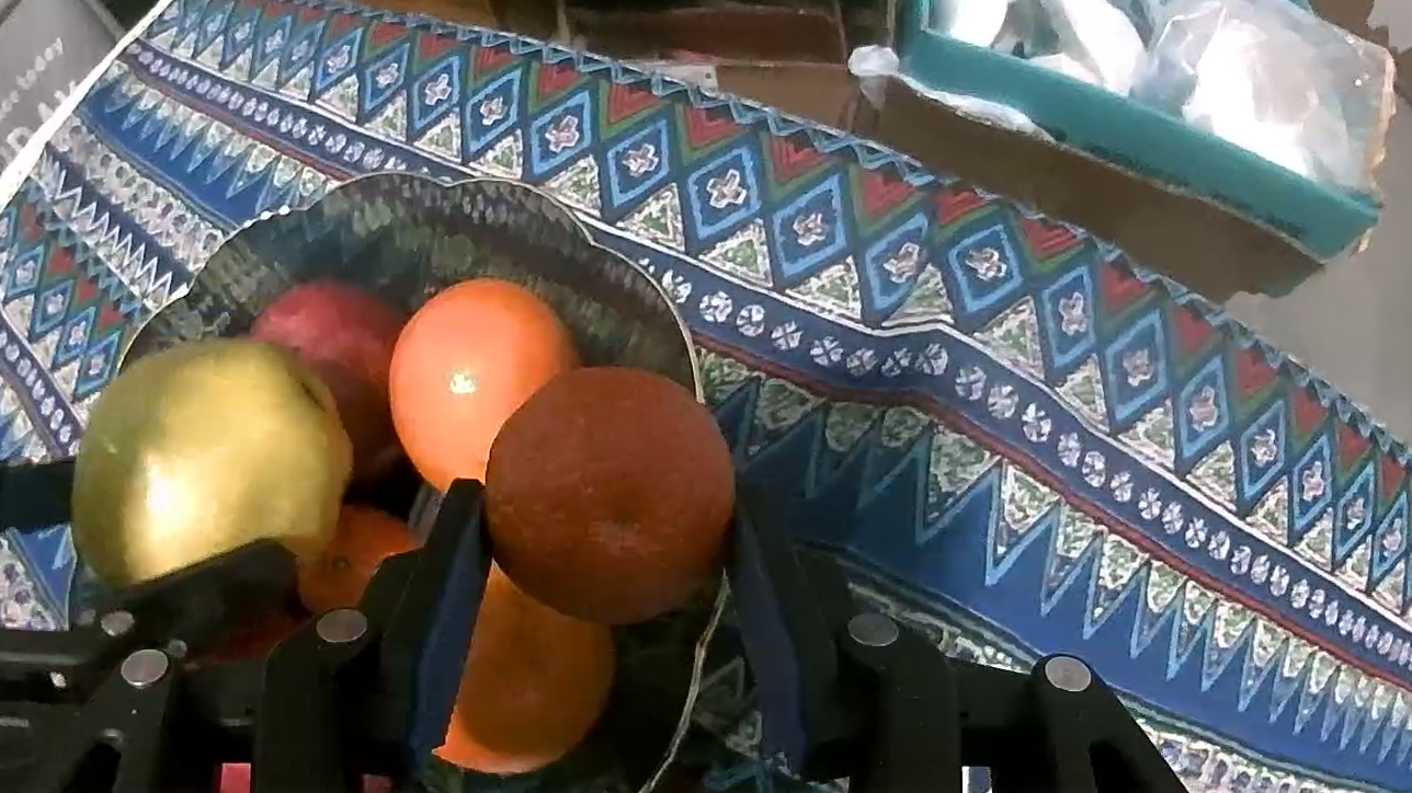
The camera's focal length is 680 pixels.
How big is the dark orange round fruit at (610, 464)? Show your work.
Physical size: about 4.3 cm
Edges: (610, 368), (610, 624)
Size in pixels = 624 - 368 = 256 px
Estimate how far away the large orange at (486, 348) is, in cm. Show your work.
Physical size: about 5.8 cm
Edges: (404, 448), (532, 293)
Size in pixels = sqrt((532 - 404)^2 + (448 - 293)^2) = 201 px
Distance from the camera = focal length * physical size / size in pixels = 680 * 5.8 / 201 = 19.6 cm
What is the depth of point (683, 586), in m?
0.104
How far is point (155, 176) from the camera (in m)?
0.334
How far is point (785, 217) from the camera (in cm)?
23.9
